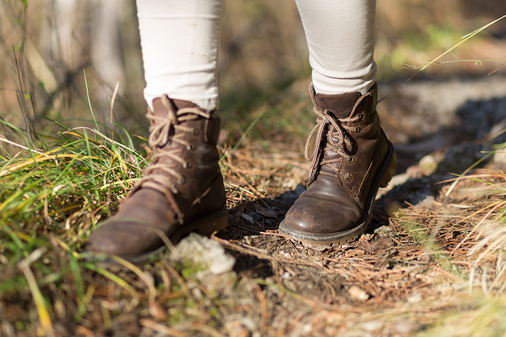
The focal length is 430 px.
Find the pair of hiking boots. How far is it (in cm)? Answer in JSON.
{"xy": [202, 189], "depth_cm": 64.6}
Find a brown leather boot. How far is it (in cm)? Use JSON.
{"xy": [169, 186], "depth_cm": 60.9}
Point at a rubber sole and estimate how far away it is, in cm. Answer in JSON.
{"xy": [180, 234], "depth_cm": 62.1}
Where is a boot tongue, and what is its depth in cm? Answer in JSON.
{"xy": [337, 103], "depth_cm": 72.0}
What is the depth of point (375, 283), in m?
0.621
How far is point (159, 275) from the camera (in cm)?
56.8
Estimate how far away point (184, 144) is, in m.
0.623
